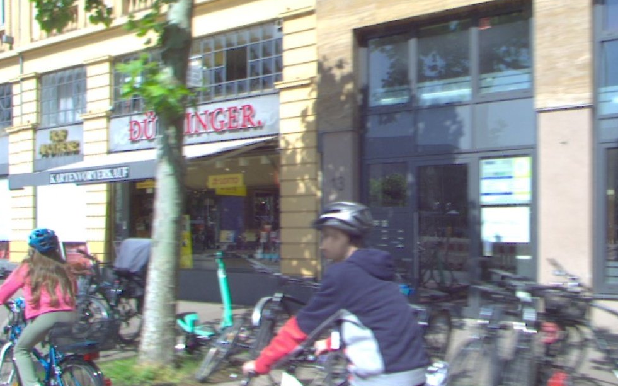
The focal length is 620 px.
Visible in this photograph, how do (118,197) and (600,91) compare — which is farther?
(118,197)

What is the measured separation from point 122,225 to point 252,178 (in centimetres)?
437

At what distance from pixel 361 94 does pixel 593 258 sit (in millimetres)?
4596

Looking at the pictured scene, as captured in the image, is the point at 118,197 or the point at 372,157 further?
the point at 118,197

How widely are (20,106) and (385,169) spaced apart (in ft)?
33.9

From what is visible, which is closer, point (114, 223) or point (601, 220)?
point (601, 220)

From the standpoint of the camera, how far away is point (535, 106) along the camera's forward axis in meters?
8.63

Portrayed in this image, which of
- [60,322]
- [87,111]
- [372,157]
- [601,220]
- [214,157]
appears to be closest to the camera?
[60,322]

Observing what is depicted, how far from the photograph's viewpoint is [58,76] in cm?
1684

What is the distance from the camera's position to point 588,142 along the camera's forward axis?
797 centimetres

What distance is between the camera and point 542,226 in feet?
27.1

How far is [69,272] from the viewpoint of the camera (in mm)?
4650

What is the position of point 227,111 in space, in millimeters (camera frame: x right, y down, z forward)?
(-1560, -1525, 12423)

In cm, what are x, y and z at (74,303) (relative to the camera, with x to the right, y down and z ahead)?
(-164, 75, 456)

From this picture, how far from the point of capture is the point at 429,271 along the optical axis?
2.46m

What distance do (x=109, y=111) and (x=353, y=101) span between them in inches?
262

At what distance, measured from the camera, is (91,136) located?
1491cm

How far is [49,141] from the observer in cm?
1605

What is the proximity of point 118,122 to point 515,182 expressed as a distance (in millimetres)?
9278

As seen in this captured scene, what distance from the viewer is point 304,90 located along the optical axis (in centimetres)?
1112

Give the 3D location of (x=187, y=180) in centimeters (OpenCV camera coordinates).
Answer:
(-126, -12, 670)

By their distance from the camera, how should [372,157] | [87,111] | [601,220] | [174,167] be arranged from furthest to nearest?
[87,111] > [372,157] > [601,220] > [174,167]

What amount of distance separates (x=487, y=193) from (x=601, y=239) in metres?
1.77
